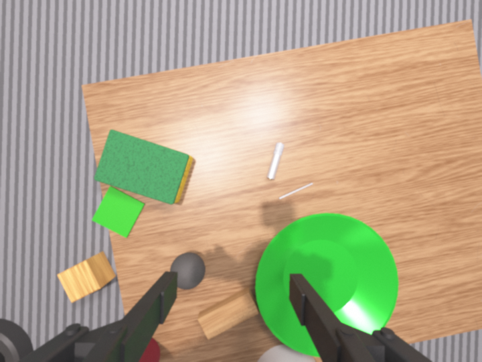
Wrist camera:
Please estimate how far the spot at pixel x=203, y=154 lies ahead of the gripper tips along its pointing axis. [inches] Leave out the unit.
5.3

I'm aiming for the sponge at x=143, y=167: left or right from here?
left

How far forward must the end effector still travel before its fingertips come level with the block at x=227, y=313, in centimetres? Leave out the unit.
12.2

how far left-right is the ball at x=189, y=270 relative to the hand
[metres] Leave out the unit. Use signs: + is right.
-0.049

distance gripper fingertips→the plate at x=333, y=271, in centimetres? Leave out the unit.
18.6

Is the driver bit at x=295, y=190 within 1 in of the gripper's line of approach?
no

